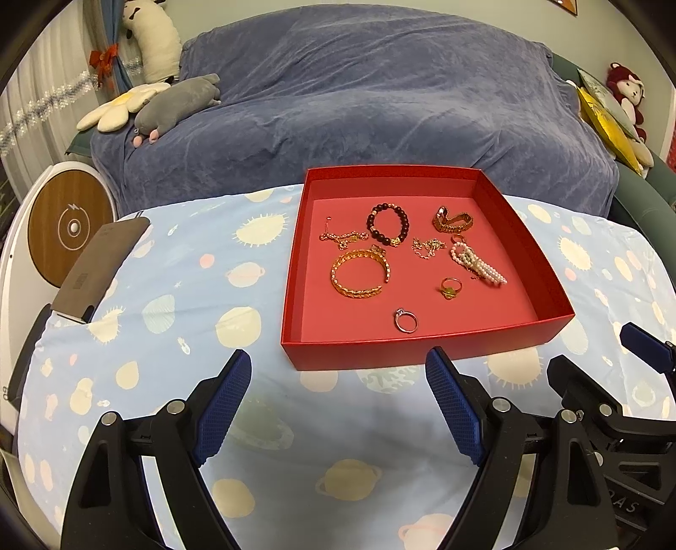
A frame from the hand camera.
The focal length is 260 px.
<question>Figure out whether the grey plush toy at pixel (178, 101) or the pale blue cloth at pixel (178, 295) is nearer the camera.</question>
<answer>the pale blue cloth</answer>
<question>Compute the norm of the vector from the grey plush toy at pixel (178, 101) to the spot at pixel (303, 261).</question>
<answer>about 1.058 m</answer>
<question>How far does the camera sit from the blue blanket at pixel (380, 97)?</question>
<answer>about 0.717 m</answer>
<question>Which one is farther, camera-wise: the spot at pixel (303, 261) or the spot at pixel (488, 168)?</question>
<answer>the spot at pixel (488, 168)</answer>
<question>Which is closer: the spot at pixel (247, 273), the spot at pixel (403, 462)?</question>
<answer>the spot at pixel (403, 462)</answer>
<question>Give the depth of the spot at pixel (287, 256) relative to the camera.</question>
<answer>about 0.281 m</answer>
